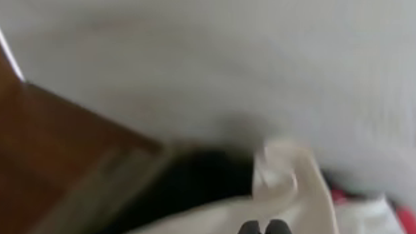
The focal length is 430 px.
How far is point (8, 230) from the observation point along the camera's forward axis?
14.64 inches

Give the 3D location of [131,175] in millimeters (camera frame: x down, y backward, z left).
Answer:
(45, -350, 58)

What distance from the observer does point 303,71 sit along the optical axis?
0.873ft

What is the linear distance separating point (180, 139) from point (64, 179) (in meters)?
0.106

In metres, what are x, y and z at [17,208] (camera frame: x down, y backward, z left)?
(0.074, -0.387, 0.154)

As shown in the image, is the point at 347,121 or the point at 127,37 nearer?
the point at 347,121

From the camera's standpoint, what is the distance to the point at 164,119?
394mm

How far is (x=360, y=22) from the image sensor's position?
0.725 ft

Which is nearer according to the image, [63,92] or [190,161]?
[190,161]

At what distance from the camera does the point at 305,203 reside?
0.703 ft

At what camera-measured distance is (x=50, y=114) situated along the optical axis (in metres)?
0.465

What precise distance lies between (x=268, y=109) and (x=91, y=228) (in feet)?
0.480

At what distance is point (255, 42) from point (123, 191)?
151mm

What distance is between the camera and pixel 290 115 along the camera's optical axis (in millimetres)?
297

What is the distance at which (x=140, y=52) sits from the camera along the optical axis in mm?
352

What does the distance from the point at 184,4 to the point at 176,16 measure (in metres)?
0.014

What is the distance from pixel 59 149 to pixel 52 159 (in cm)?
1.3

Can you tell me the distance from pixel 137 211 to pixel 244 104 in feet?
0.340

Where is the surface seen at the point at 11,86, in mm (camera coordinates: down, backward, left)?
(-34, -503, 211)

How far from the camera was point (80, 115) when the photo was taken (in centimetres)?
46.0

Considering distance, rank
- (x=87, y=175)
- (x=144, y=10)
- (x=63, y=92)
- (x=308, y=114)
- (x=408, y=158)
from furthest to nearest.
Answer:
(x=63, y=92) > (x=87, y=175) > (x=144, y=10) > (x=308, y=114) > (x=408, y=158)

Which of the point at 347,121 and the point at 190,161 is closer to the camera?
the point at 347,121

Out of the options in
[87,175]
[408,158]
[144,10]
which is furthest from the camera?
[87,175]
